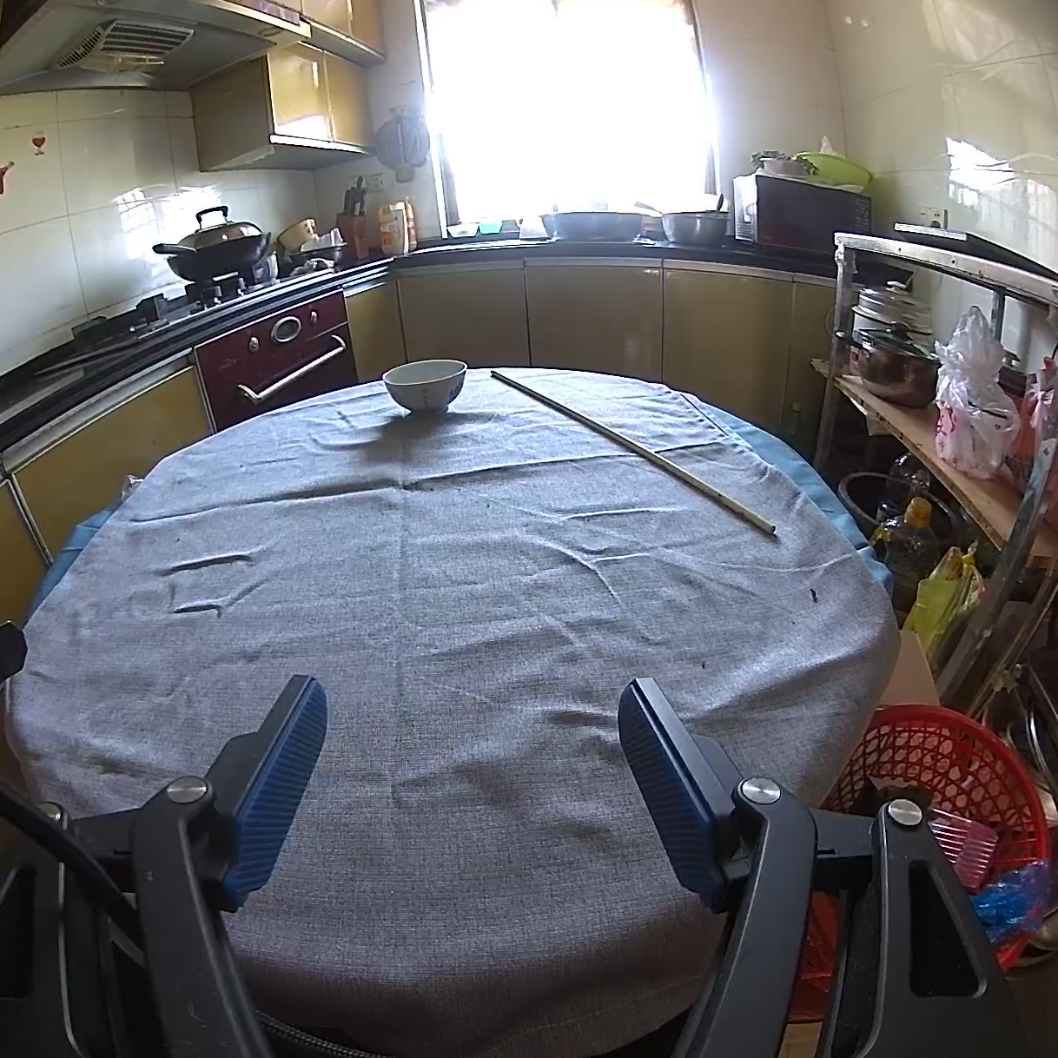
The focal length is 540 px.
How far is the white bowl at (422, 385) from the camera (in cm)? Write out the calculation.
True size ≈ 10.2 cm
Edges: (386, 387), (462, 384)
Size in pixels = √((462 − 386)² + (387 − 384)²) = 76 px
Depth = focal length × true size / size in pixels = 540 × 10.2 / 76 = 72.5 cm
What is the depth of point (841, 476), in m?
1.009
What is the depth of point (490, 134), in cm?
174.7
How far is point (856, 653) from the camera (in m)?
0.276
